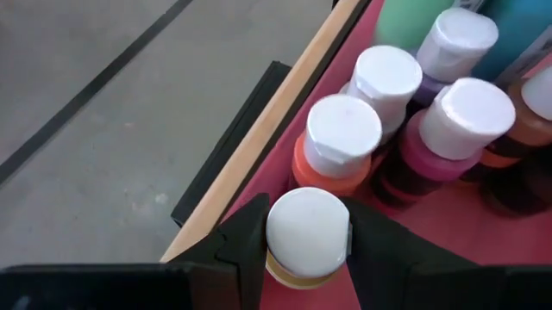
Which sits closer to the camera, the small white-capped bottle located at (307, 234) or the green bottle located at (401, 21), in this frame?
The small white-capped bottle.
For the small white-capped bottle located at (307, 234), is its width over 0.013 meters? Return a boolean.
True
